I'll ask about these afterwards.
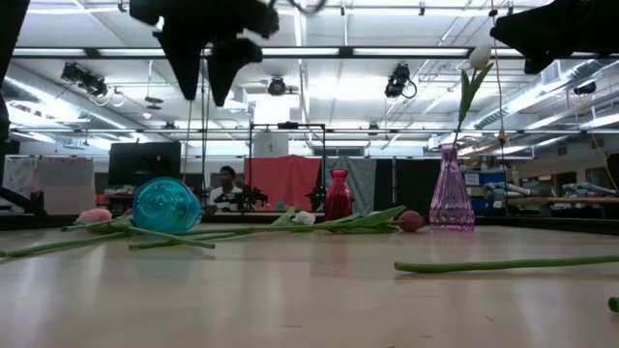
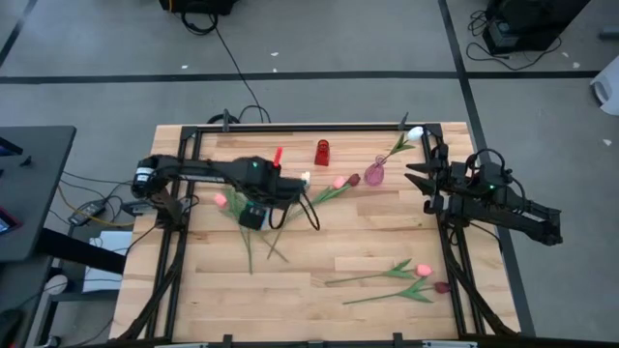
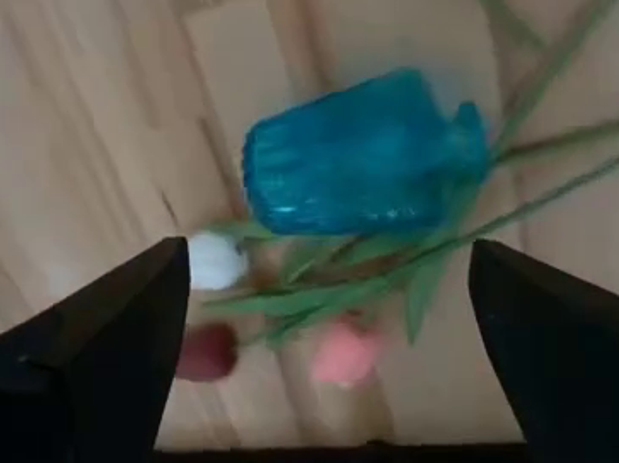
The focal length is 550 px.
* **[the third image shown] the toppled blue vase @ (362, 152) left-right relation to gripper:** Right
